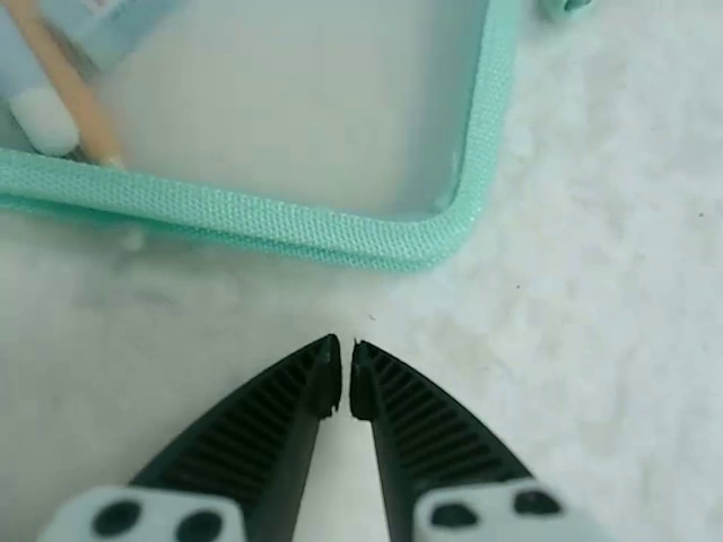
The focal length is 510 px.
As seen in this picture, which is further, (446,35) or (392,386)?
(446,35)

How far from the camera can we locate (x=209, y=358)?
0.165m

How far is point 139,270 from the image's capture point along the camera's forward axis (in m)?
0.165

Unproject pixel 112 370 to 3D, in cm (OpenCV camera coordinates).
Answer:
(-8.2, 3.1, 16.2)

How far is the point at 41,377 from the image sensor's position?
0.522ft

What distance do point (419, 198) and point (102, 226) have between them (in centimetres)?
10.5

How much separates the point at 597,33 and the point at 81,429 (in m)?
0.226

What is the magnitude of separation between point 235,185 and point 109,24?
63 mm

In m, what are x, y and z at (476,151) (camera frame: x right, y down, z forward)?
(0.034, -0.039, 0.167)

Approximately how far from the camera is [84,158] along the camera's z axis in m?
0.160

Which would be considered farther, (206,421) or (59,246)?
(59,246)

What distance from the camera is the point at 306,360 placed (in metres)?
0.128

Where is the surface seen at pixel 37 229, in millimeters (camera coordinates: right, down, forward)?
(-106, -13, 163)

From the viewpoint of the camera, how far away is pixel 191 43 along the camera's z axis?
17.7 centimetres

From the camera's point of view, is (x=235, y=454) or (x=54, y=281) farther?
(x=54, y=281)

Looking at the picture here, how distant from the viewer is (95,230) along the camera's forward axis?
0.540ft

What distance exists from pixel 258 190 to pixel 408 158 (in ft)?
0.176

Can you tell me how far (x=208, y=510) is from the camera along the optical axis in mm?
73

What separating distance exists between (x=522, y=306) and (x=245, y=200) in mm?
101

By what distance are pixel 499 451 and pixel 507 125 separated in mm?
130

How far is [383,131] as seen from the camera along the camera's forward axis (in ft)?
0.592
